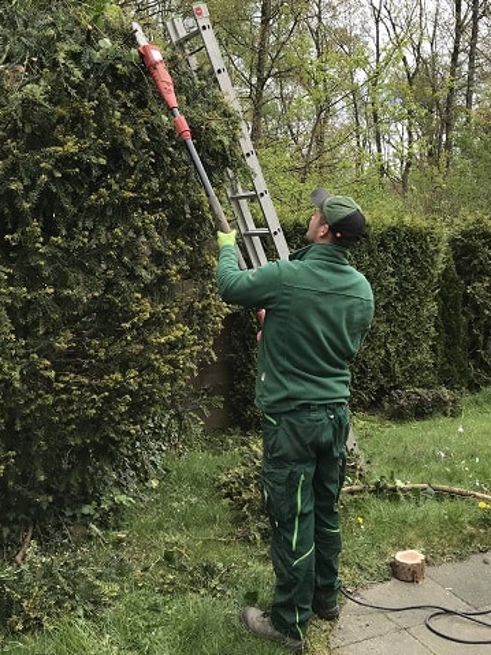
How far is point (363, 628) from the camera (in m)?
3.408
